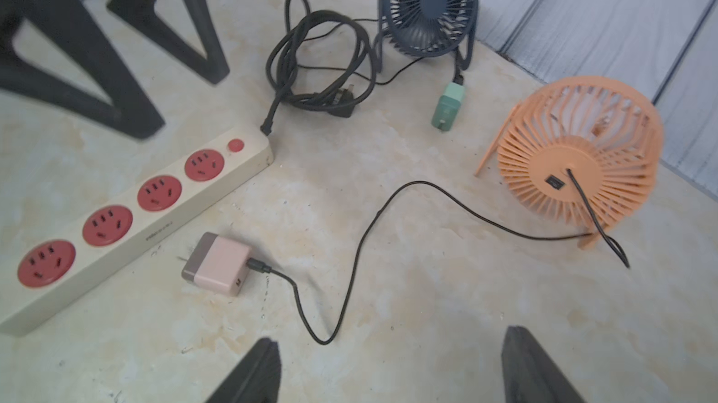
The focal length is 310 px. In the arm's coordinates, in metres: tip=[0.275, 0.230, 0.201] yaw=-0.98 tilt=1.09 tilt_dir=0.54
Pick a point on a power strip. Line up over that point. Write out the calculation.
Power strip: at (127, 216)
Going straight down, the gripper lands at: (357, 381)
Offset right in the picture: about -0.208 m
Offset up in the picture: about 0.110 m
Picture right, in the arm's axes = (cos(yaw), sin(yaw)) = (cos(-0.98), sin(-0.98)) = (0.557, -0.830)
Picture up, in the arm's axes = (-sin(yaw), cos(yaw)) = (0.830, 0.557)
Move = offset right * picture right + offset up * picture up = -0.208 * (0.557, -0.830) + 0.110 * (0.830, 0.557) = (-0.025, 0.234) m
Target = tip + move = (0.275, 0.230) + (-0.025, 0.234) = (0.250, 0.464) m
Length of the move = sqrt((-0.025)^2 + 0.234^2) = 0.235 m
Lined up before the move (within 0.02 m)? 0.235 >= 0.02, so no
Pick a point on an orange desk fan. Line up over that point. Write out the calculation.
Orange desk fan: at (579, 161)
Going straight down, the gripper lands at: (357, 381)
Offset right in the picture: about 0.180 m
Offset up in the picture: about 0.145 m
Picture right, in the arm's axes = (cos(yaw), sin(yaw)) = (cos(-0.98), sin(-0.98)) = (0.557, -0.830)
Picture up, in the arm's axes = (-sin(yaw), cos(yaw)) = (0.830, 0.557)
Move = offset right * picture right + offset up * picture up = 0.180 * (0.557, -0.830) + 0.145 * (0.830, 0.557) = (0.221, -0.069) m
Target = tip + move = (0.275, 0.230) + (0.221, -0.069) = (0.496, 0.161) m
Length of the move = sqrt(0.221^2 + (-0.069)^2) = 0.232 m
Lined up before the move (within 0.02 m)? 0.232 >= 0.02, so no
